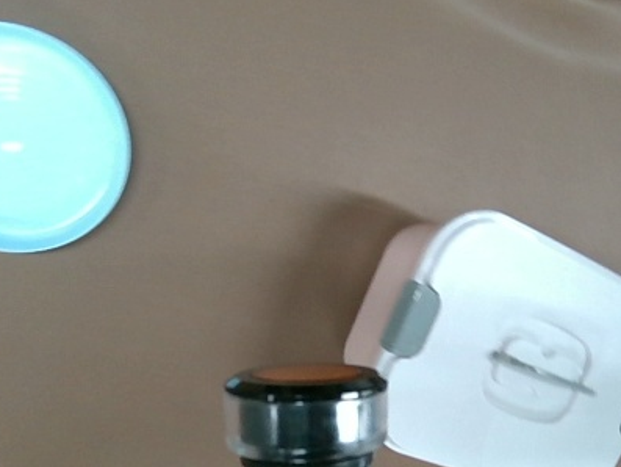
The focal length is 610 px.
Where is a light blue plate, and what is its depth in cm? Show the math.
Position in the image: (2, 132)
Edge pixels: (3, 22), (3, 249)
Size in pixels = 249 - 22 = 227 px
True size ≈ 18.5 cm
Distance from the camera = focal length × true size / size in pixels = 610 × 18.5 / 227 = 49.7 cm
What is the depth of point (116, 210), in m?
0.566
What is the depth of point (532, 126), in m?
0.702
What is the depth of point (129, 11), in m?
0.528
